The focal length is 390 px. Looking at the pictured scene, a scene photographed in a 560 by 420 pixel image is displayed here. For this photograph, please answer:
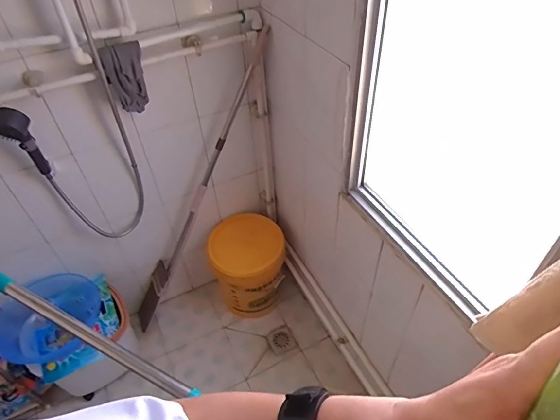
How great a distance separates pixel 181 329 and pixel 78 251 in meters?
0.569

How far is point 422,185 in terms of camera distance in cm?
100.8

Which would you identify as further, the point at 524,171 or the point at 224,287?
the point at 224,287

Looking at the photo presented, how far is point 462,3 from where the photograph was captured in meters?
0.769

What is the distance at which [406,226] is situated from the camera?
1064 millimetres

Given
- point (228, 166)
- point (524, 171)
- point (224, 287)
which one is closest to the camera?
point (524, 171)

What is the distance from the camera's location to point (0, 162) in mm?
933

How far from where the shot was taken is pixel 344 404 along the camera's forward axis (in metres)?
0.285

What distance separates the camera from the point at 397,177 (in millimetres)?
1006

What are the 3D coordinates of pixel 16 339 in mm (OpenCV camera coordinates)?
(-867, 427, 1278)

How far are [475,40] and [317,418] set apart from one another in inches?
32.56

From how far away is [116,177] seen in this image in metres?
1.176

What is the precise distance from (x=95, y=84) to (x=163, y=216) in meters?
0.545

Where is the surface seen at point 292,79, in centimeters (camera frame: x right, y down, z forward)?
(4.0, -41.5, 123.9)

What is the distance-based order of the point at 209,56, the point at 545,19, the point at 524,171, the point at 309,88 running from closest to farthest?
1. the point at 545,19
2. the point at 524,171
3. the point at 209,56
4. the point at 309,88

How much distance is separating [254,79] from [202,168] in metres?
0.353

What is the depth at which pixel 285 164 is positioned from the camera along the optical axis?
4.847 feet

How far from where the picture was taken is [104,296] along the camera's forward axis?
134.6 centimetres

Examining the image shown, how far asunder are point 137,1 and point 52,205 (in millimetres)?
614

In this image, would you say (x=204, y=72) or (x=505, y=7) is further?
(x=204, y=72)

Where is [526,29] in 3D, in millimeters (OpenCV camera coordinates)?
(500, -366, 788)

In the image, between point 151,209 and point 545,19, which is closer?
point 545,19

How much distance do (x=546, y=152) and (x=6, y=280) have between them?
1147 millimetres
